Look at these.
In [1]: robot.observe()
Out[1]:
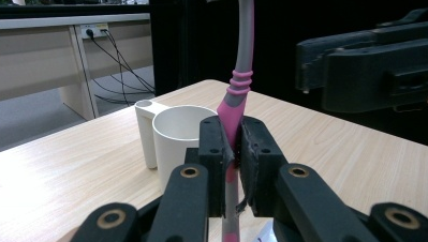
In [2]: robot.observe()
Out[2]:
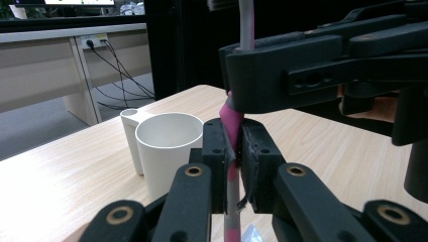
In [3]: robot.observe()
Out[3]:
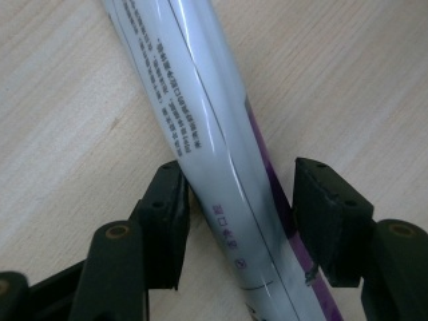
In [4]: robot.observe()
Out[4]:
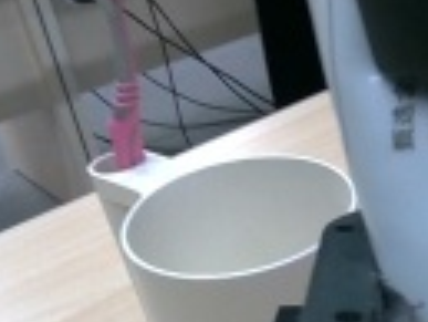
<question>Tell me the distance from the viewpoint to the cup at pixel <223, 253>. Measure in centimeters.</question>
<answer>about 27.7 centimeters</answer>
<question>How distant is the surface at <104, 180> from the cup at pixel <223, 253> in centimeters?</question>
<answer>about 5.0 centimeters</answer>
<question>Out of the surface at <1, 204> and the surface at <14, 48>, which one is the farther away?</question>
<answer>the surface at <1, 204></answer>
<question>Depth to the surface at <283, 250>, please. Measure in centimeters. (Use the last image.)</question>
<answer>about 27.7 centimeters</answer>
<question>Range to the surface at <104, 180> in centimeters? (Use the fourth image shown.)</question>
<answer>about 28.1 centimeters</answer>
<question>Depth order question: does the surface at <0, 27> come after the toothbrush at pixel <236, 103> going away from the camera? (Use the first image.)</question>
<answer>yes</answer>
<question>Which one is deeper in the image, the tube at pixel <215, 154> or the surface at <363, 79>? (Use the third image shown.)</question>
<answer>the surface at <363, 79></answer>
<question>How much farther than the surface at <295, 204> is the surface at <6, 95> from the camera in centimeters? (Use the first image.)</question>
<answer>about 110.9 centimeters</answer>
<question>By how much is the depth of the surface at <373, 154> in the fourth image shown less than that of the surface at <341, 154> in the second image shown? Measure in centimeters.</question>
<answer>29.1 centimeters</answer>
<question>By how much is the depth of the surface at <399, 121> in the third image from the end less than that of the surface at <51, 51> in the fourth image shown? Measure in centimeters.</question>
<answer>148.0 centimeters</answer>
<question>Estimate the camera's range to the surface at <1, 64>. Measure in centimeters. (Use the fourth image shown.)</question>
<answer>about 156.0 centimeters</answer>
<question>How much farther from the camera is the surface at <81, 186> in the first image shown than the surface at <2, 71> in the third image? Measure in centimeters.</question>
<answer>18.6 centimeters</answer>
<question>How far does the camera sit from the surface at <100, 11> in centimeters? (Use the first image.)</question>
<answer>about 100.7 centimeters</answer>
